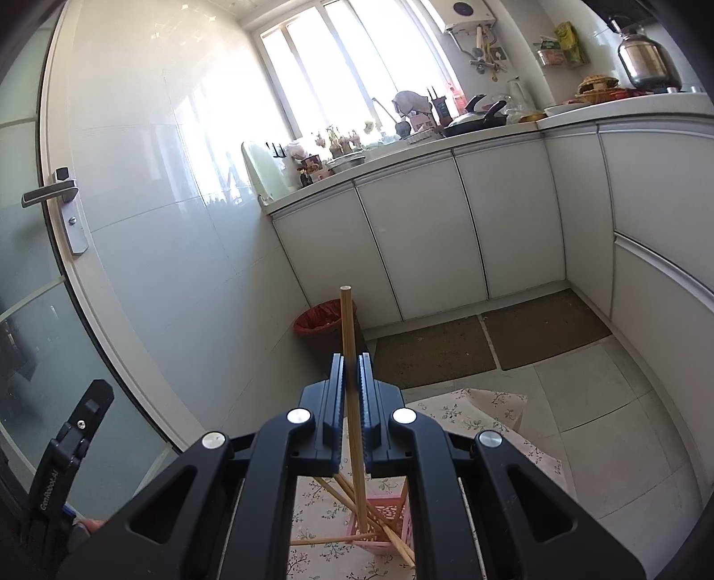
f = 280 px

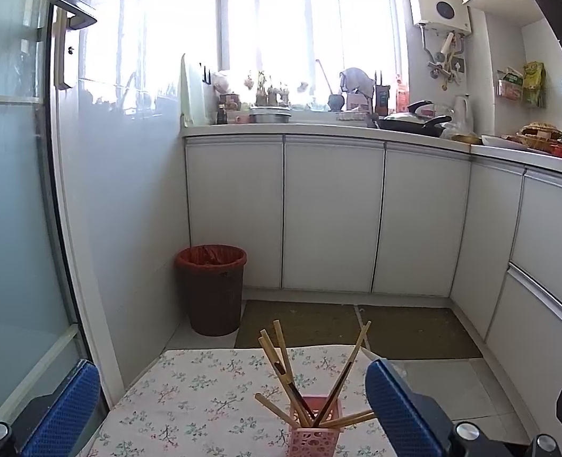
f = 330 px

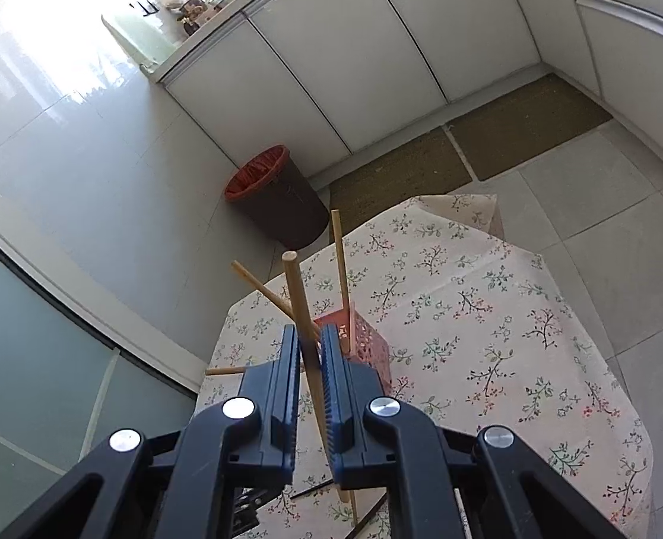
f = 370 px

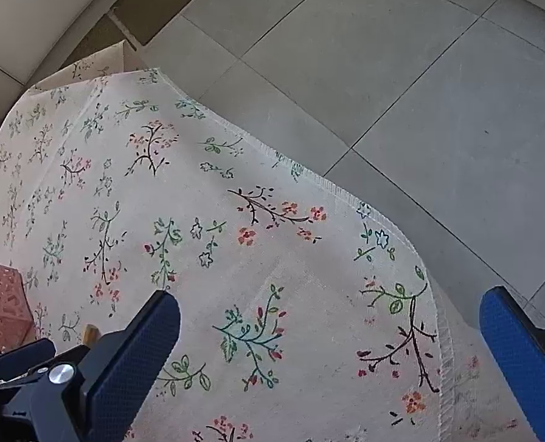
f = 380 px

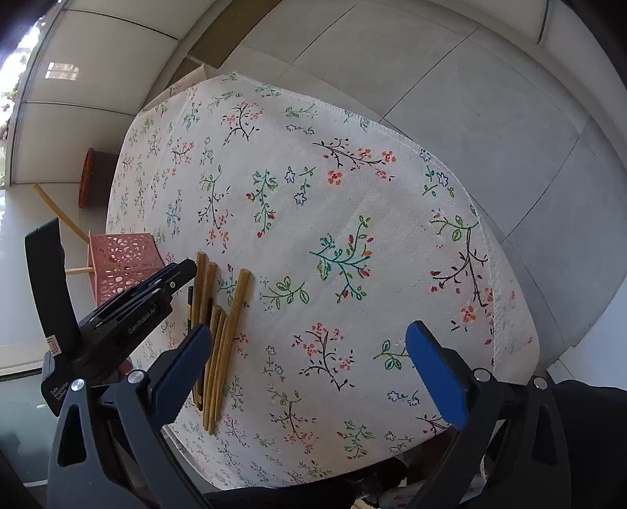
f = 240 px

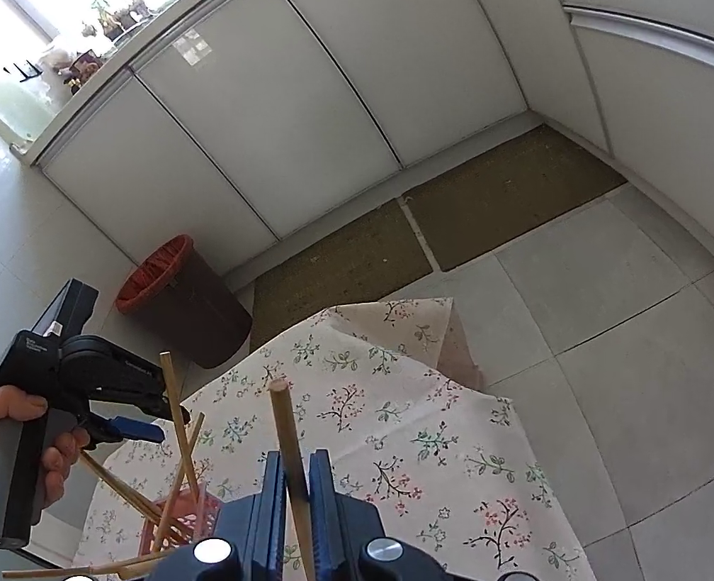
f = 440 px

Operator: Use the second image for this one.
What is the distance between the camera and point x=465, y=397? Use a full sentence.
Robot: Point x=465, y=397 is at a depth of 853 mm.
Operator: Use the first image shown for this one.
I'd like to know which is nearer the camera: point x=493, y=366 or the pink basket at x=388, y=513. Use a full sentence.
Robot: Checking point x=493, y=366 against the pink basket at x=388, y=513, the one with less depth is the pink basket at x=388, y=513.
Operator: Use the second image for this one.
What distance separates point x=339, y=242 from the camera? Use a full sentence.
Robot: Point x=339, y=242 has a depth from the camera of 1344 mm.
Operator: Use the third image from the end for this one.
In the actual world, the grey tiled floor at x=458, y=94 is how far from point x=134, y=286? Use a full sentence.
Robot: Measured point to point, the grey tiled floor at x=458, y=94 and point x=134, y=286 are 439 mm apart.
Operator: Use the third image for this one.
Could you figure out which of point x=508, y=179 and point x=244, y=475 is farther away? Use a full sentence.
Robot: Of the pair point x=508, y=179 and point x=244, y=475, the one farther out is point x=508, y=179.
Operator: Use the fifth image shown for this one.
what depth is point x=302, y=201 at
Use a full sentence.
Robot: The scene depth at point x=302, y=201 is 166 mm.
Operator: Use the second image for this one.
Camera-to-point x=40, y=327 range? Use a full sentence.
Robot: From the lens, point x=40, y=327 is about 359 mm away.
